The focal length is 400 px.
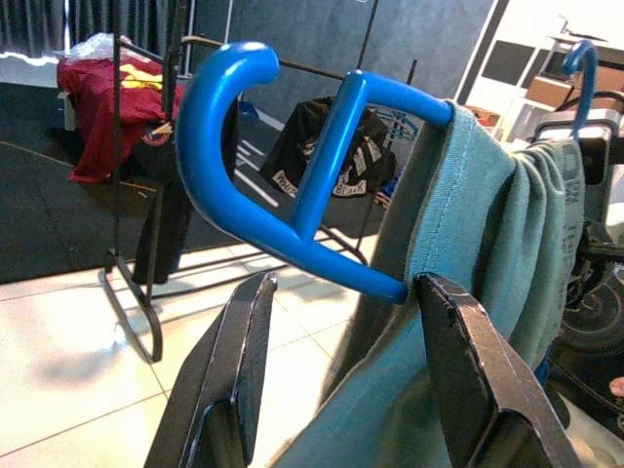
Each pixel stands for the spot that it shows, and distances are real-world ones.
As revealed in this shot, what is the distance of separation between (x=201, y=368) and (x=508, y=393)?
0.054 metres

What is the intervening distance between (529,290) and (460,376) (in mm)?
91

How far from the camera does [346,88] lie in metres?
0.106

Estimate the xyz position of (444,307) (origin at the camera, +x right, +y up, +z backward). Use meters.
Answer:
(0.029, -0.017, -0.088)

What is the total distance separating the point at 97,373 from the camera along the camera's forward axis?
101.7 cm

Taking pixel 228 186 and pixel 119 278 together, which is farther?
pixel 119 278

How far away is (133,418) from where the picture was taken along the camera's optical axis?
0.959 metres

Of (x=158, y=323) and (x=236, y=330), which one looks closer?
(x=236, y=330)

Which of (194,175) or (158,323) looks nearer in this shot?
(194,175)

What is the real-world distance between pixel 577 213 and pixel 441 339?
0.153m

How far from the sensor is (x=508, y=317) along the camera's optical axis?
13.4 centimetres

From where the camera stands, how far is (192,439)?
0.199 ft

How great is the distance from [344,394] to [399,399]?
1.6 centimetres

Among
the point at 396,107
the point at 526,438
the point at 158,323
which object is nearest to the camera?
the point at 526,438

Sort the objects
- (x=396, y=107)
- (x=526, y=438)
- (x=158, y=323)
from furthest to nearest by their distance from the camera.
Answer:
(x=158, y=323) → (x=396, y=107) → (x=526, y=438)

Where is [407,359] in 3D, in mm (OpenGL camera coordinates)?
(25, -35, -107)

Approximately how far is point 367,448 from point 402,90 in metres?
0.103

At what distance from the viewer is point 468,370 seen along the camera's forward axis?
0.073m

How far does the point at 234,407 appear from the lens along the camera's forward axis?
6.7cm

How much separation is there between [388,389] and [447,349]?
32 millimetres

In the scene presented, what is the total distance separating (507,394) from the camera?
6.5cm

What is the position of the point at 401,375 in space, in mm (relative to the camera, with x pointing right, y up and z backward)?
(24, -40, -108)

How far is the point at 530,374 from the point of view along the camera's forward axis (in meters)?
0.071
